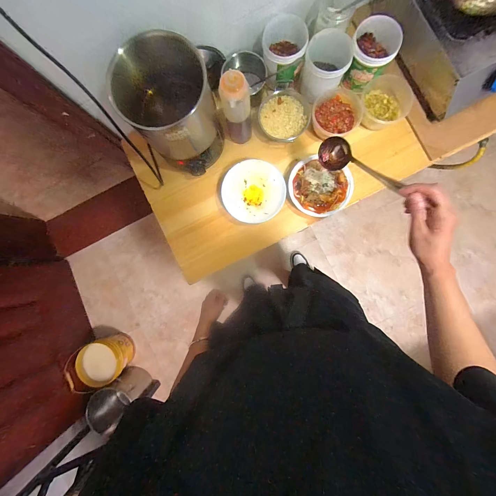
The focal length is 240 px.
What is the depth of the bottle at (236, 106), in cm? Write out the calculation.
Edges: (231, 69), (240, 144)
Physical span ~ 18.7 cm
Span in the image = sqrt((240 - 231)**2 + (144 - 69)**2) = 76 px
Depth = focal length * physical span / span in the image = 240 * 18.7 / 76 = 59.1 cm
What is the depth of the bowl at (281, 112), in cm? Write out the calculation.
Edges: (284, 89), (284, 142)
Physical span ~ 15.0 cm
Span in the image = 142 - 89 = 53 px
Depth = focal length * physical span / span in the image = 240 * 15.0 / 53 = 67.9 cm
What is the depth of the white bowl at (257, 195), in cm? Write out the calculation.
Edges: (219, 191), (286, 191)
Physical span ~ 18.9 cm
Span in the image = 286 - 219 = 67 px
Depth = focal length * physical span / span in the image = 240 * 18.9 / 67 = 67.7 cm
